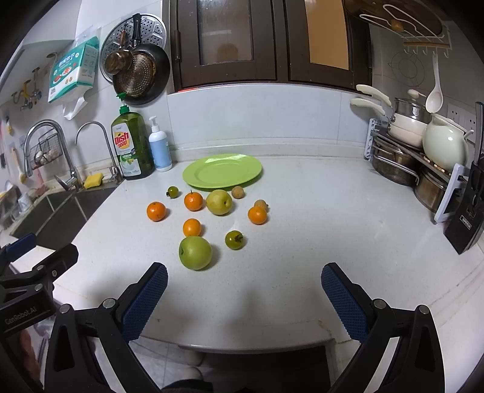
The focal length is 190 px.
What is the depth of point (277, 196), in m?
0.422
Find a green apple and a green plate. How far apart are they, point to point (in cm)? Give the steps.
Green apple: pixel (195, 250), depth ~ 24.4 cm
Green plate: pixel (219, 171), depth ~ 53.1 cm
Gap across the image ~ 16.4 cm
Depth gap = 53.1 - 24.4 = 28.7 cm
Total distance = sqrt(gap across the image**2 + depth gap**2) = sqrt(16.4**2 + 28.7**2) = 33.1 cm
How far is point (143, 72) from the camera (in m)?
0.410
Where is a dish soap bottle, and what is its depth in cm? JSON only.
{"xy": [128, 130], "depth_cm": 45.2}
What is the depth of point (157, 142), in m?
0.513
